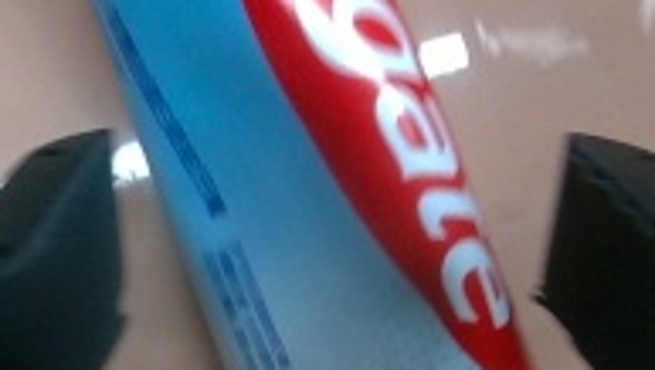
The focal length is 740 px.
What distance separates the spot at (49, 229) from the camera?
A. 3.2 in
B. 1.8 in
A.

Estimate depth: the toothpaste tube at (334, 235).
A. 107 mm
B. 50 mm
A.

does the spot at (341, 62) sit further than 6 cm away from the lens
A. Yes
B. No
A.

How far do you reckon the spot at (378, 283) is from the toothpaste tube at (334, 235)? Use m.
0.009 m

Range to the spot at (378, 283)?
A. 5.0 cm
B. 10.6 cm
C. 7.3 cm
B.

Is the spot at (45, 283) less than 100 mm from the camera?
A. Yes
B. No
A.

